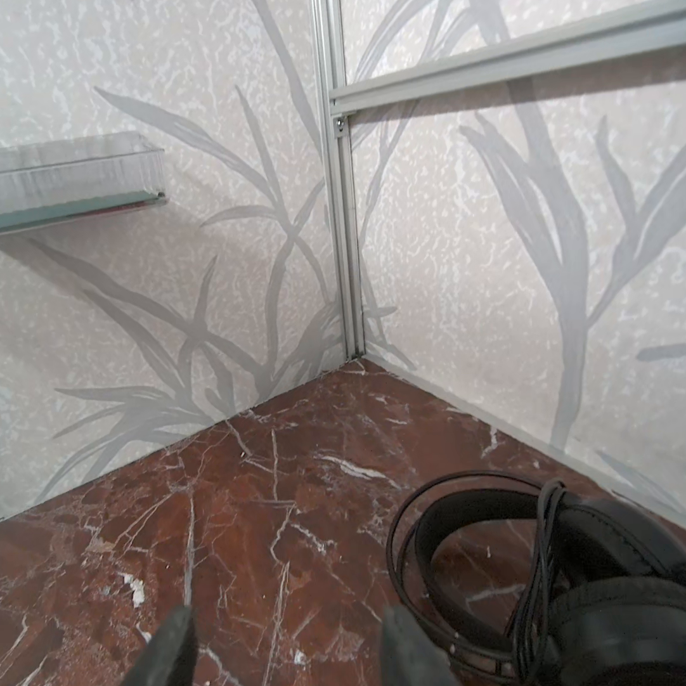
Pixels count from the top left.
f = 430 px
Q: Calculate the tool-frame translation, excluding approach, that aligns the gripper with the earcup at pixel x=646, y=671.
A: right 0.212 m, down 0.162 m
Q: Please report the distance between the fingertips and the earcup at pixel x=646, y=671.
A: ~0.280 m
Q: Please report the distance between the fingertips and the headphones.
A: ~0.270 m
